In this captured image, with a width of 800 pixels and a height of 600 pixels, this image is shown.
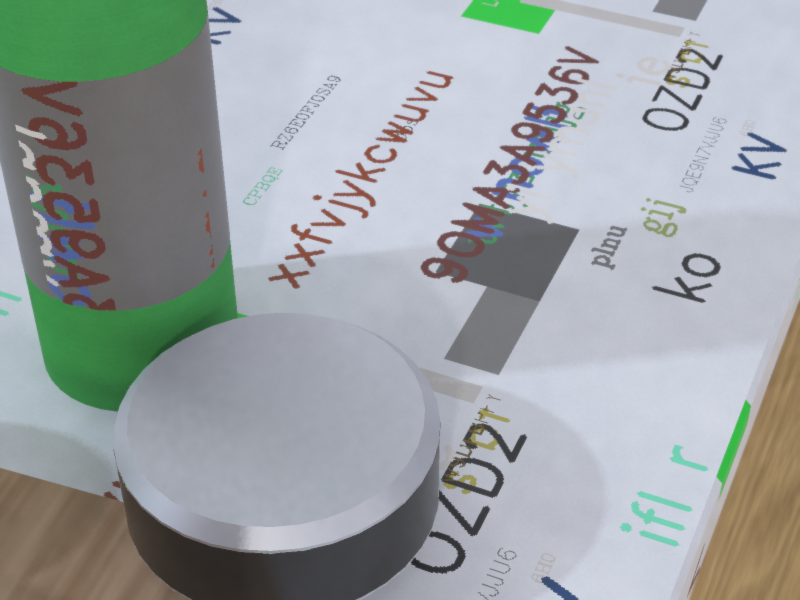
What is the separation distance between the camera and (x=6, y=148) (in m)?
0.404

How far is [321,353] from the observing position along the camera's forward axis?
41.8 centimetres

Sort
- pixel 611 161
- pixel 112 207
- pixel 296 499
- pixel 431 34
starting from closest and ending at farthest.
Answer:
1. pixel 296 499
2. pixel 112 207
3. pixel 611 161
4. pixel 431 34

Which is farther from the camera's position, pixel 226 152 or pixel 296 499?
pixel 226 152

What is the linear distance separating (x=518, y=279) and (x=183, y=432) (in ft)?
0.470

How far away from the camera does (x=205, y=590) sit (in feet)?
1.274

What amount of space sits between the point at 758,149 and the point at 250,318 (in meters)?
0.215

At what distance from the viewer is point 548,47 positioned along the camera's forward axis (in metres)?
0.600

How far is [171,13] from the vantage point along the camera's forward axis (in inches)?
14.90

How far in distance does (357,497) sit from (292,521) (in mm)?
17

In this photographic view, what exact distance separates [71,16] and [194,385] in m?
0.102

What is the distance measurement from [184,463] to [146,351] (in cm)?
6.0

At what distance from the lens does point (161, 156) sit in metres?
0.400

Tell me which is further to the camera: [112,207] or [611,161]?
[611,161]

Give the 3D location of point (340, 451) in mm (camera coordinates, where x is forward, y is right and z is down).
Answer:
(391, -15, 38)

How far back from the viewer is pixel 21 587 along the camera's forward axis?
0.403 m

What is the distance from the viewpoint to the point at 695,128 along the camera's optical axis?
1.835 feet

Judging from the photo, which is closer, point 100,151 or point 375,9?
point 100,151

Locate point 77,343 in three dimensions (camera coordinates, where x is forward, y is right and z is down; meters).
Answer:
(0.439, -0.091, 0.012)

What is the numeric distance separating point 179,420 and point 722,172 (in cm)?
23.2

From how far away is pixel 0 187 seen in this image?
1.755 ft

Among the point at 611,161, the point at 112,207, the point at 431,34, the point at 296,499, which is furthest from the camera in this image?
the point at 431,34

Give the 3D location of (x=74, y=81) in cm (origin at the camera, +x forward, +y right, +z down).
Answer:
(37.7, -7.9, -5.3)
